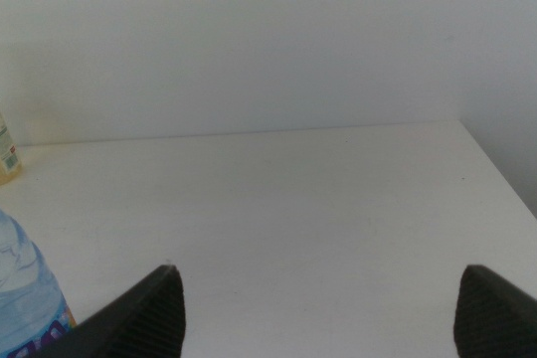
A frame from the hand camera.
Robot, is the bottle @ (25,318) under 50 cm from your finger tips? Answer yes or no. yes
